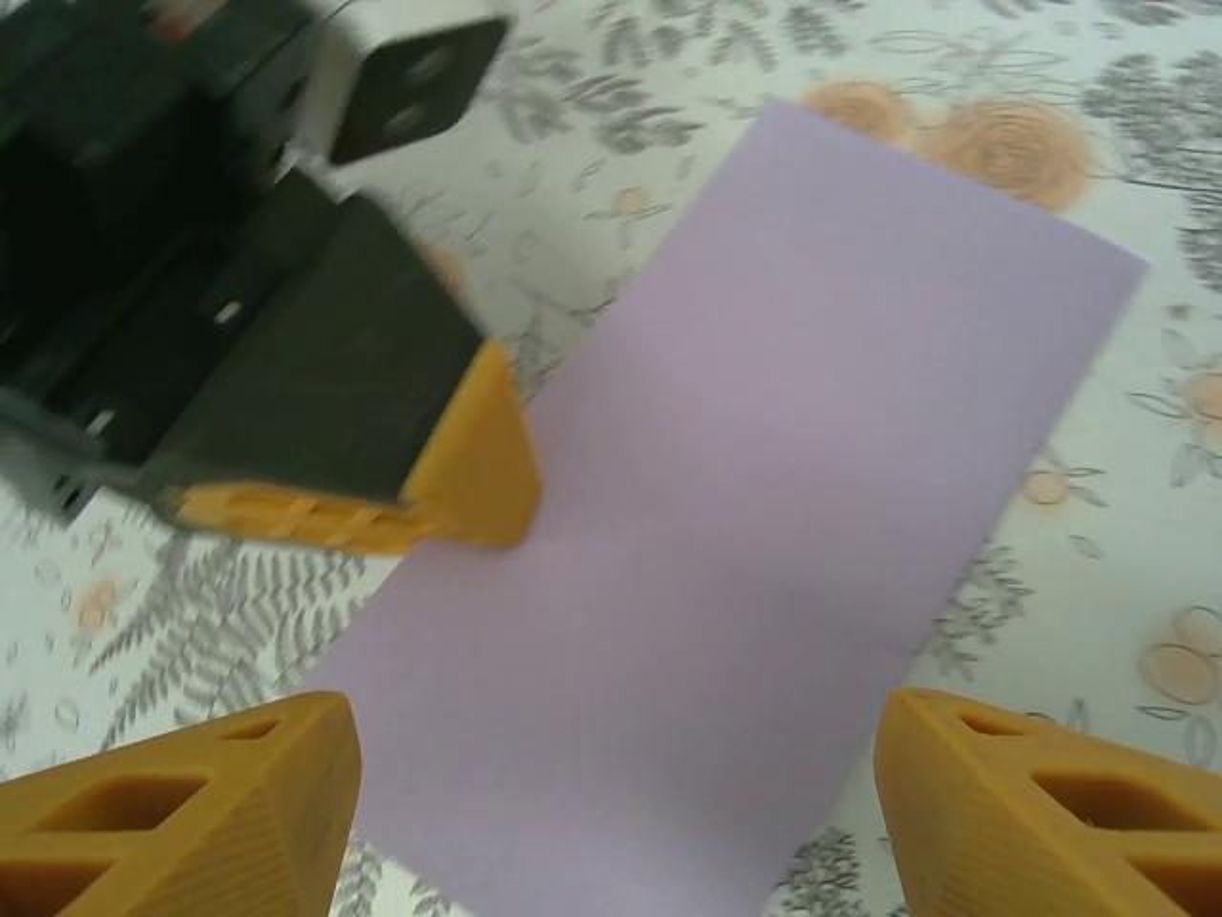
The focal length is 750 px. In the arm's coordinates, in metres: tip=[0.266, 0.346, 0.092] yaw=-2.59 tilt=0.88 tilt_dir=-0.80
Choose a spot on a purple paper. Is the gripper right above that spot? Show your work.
Purple paper: at (617, 711)
Where the gripper would land: (709, 746)
Gap right in the image: about -0.021 m
Gap up in the image: about 0.007 m
Image right, in the arm's axes = (cos(yaw), sin(yaw)) = (cos(-2.59), sin(-2.59)) = (-0.852, -0.524)
Image up, in the arm's axes = (-sin(yaw), cos(yaw)) = (0.524, -0.852)
Move = gap right * image right + gap up * image up = -0.021 * (-0.852, -0.524) + 0.007 * (0.524, -0.852) = (0.022, 0.005) m
New position = tip + move = (0.266, 0.346) + (0.022, 0.005) = (0.288, 0.351) m
Length of the move = sqrt(0.022^2 + 0.005^2) = 0.023 m
Lined up (within 0.02 m)? 0.023 >= 0.02, so no
